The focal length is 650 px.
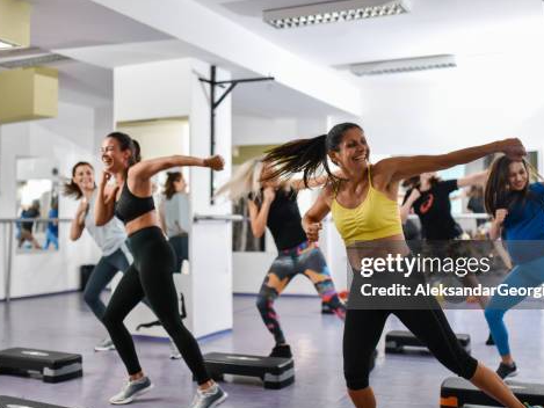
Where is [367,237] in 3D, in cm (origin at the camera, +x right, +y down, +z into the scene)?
(39, 14, 269)

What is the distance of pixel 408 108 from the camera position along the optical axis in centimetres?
895

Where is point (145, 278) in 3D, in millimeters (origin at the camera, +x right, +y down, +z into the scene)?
(-678, 401, 3517)

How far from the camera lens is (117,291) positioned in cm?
372

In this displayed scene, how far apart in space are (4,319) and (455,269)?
483 cm

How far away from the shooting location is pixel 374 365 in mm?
4652

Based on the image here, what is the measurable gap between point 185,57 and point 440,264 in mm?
3355

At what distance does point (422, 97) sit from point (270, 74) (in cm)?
292

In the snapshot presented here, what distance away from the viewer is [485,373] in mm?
2662

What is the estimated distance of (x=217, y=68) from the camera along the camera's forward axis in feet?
20.4

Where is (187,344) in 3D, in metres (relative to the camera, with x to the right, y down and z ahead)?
(-0.45, 0.75, 3.51)

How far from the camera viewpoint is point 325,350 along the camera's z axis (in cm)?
534

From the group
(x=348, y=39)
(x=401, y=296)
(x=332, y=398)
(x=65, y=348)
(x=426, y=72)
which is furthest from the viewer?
(x=426, y=72)

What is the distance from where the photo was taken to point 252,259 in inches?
370

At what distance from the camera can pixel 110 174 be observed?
12.5ft

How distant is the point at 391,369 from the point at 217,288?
7.00 feet

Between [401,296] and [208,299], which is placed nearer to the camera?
[401,296]

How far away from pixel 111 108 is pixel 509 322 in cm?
615

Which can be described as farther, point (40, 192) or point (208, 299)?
point (40, 192)

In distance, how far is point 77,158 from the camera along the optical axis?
9.64 m

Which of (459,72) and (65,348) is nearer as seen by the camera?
(65,348)

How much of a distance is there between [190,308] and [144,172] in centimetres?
252

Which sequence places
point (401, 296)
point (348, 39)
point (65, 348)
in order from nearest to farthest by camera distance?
point (401, 296) < point (65, 348) < point (348, 39)
